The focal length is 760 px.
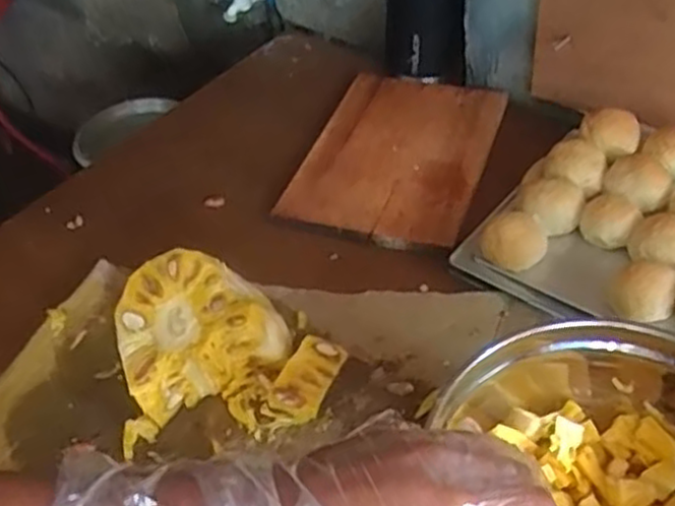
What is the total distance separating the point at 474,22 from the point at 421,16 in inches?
3.48

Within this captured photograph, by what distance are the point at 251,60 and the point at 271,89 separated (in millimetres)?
119

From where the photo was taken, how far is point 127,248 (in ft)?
3.735

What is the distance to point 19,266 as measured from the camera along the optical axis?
112.6 cm

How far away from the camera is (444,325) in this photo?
2.921 feet

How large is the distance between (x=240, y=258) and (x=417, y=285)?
0.254 metres

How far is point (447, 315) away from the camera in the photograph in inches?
35.31

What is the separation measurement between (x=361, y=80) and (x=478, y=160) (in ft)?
0.960

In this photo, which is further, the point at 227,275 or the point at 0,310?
the point at 0,310

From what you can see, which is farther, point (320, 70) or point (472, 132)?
point (320, 70)

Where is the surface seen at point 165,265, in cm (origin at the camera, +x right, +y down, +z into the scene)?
(-20.1, 1.5, 89.6)

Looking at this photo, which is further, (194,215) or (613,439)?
(194,215)

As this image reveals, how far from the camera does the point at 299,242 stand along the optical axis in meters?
1.060

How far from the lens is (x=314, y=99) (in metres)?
1.288

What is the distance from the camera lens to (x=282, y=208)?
42.51 inches

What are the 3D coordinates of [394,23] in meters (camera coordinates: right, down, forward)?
(0.095, -0.379, 1.249)

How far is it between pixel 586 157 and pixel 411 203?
0.795 ft

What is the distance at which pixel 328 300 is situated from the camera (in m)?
0.957

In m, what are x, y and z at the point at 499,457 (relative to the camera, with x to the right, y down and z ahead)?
(0.080, 0.101, 0.369)

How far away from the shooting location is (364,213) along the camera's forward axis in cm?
105.9

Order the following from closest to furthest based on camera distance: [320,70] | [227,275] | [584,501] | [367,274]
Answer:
[584,501] < [227,275] < [367,274] < [320,70]

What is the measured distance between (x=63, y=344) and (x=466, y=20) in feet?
2.541

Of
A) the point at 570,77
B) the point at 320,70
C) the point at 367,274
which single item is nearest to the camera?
the point at 367,274
